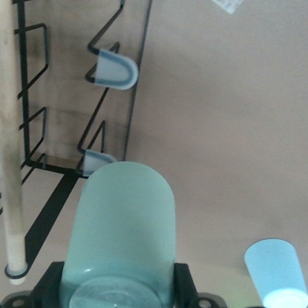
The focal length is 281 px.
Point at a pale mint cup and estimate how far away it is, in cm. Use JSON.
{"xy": [123, 230], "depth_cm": 13.5}
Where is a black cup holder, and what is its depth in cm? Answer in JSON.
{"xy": [55, 210], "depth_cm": 30.6}
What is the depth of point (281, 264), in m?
0.38
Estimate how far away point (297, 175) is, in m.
0.35
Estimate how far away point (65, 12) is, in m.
0.28
